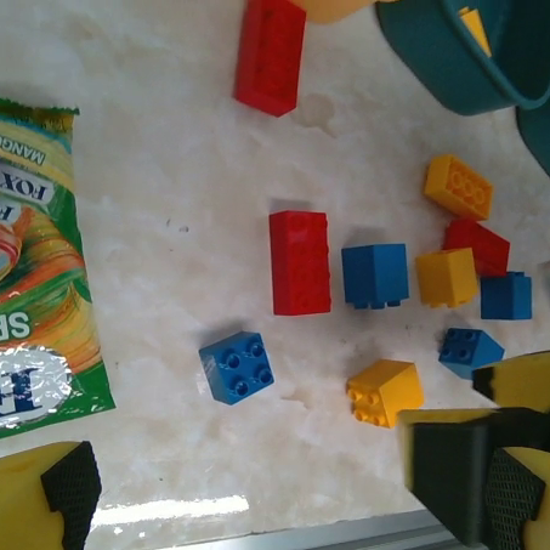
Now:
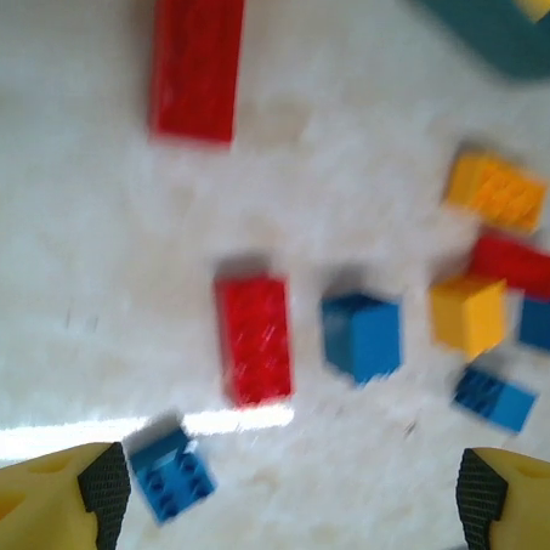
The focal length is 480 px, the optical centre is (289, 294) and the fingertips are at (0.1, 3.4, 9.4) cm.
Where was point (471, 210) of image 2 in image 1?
[445, 194]
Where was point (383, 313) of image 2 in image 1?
[394, 249]
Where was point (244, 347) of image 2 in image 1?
[295, 263]
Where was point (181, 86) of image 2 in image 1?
[262, 65]
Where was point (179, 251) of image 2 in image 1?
[247, 186]
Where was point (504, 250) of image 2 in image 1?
[470, 227]
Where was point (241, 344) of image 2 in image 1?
[292, 260]
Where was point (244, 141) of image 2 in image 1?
[293, 118]
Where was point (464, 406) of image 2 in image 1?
[449, 359]
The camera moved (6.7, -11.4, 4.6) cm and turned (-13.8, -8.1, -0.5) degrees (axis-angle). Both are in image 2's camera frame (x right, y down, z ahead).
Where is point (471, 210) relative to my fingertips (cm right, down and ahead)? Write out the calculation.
Same point in image 1: (445, 194)
Lens distortion: small
Without the rotation = (445, 194) rotated by (13.8, 8.1, 0.5) degrees = (544, 55)
Shift in y = 55 - 210 = -155 px
Pixels from centre = 55 - 294 = -239 px
Depth = (focal length * move down - pixels from centre * move ahead) / shift = (480 * (-11.4) - (-239) * 4.6) / (-155) = (-5472 - (-1099.4)) / (-155) = -4372.6 / (-155) = 28.2 cm
Right of the camera = (x - centre x) * depth / focal length = (471 - 289) * 28.2 / 480 = 10.7 cm
Down from the camera = (y - centre y) * depth / focal length = (210 - 294) * 28.2 / 480 = -4.9 cm
From the fingertips = (right, down, depth) - fingertips = (10.7, -4.9, 28.2) - (0.1, 3.4, 9.4) = (10.6, -8.3, 18.8) cm
Would the fingertips close on that exact spot? no
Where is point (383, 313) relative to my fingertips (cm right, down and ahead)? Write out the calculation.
Same point in image 1: (394, 249)
Lens distortion: small
Without the rotation = (394, 249) rotated by (13.8, 8.1, 0.5) degrees = (477, 124)
Shift in y = 124 - 313 = -189 px
Pixels from centre = 124 - 294 = -170 px
Depth = (focal length * move down - pixels from centre * move ahead) / shift = (480 * (-11.4) - (-170) * 4.6) / (-189) = (-5472 - (-782)) / (-189) = -4690 / (-189) = 24.8 cm
Right of the camera = (x - centre x) * depth / focal length = (383 - 289) * 24.8 / 480 = 4.9 cm
Down from the camera = (y - centre y) * depth / focal length = (313 - 294) * 24.8 / 480 = 1.0 cm
From the fingertips = (right, down, depth) - fingertips = (4.9, 1.0, 24.8) - (0.1, 3.4, 9.4) = (4.8, -2.4, 15.4) cm
Would the fingertips close on that exact spot? no
